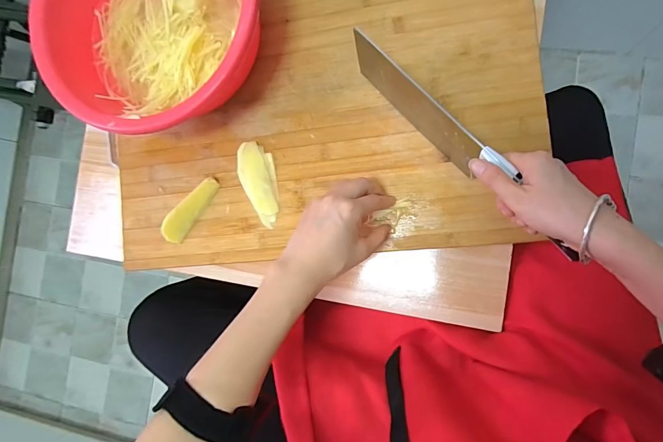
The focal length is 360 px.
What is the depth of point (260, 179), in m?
0.43
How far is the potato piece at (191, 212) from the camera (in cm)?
44.2
